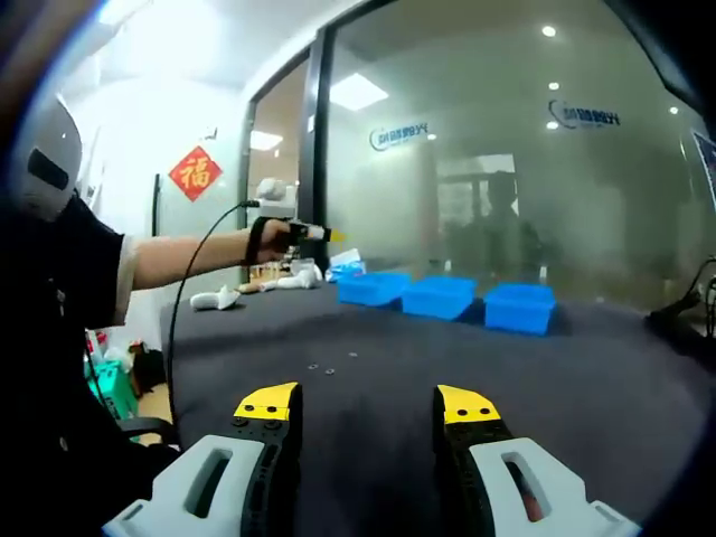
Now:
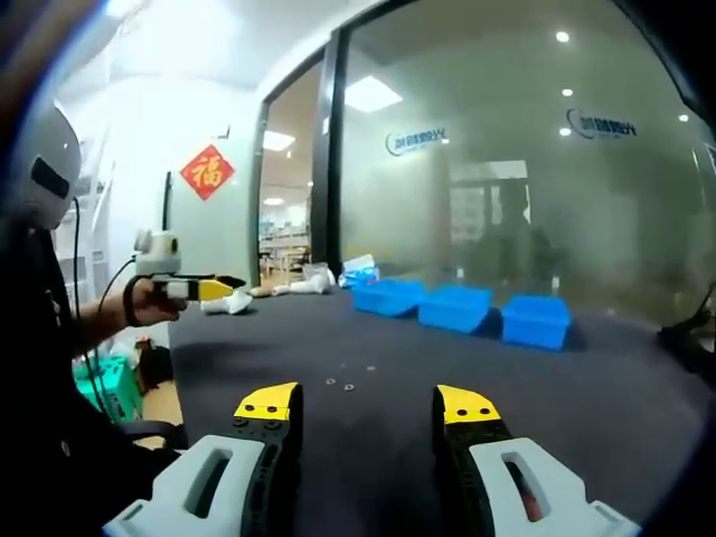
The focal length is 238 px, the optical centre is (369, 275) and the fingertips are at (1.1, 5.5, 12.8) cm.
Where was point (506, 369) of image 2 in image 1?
[489, 354]
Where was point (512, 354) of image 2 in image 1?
[497, 340]
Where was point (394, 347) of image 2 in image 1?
[378, 336]
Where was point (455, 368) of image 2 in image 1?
[442, 357]
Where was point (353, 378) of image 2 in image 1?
[338, 367]
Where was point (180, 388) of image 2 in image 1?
[172, 386]
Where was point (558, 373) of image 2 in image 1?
[545, 359]
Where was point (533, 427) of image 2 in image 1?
[526, 419]
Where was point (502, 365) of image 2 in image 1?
[488, 352]
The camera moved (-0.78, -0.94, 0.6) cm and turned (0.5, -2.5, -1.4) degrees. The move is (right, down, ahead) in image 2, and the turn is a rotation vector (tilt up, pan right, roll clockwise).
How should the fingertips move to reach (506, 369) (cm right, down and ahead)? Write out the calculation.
In image 1: (489, 354)
Lens distortion: too large to triangulate
Depth: about 25.1 cm
Right of the camera: about 17.6 cm
Down from the camera: about 12.1 cm
From the fingertips = (right, down, depth) - fingertips = (17.6, 12.1, 25.1) - (1.1, 5.5, 12.8) = (16.5, 6.6, 12.3) cm
Would closing now pinch that exact spot? no
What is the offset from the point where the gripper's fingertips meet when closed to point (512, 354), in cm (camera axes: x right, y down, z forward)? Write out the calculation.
In image 1: (497, 340)
Lens distortion: too large to triangulate
Depth: about 28.9 cm
Right of the camera: about 21.1 cm
Down from the camera: about 11.5 cm
From the fingertips = (right, down, depth) - fingertips = (21.1, 11.5, 28.9) - (1.1, 5.5, 12.8) = (20.0, 6.0, 16.1) cm
Would closing now pinch that exact spot? no
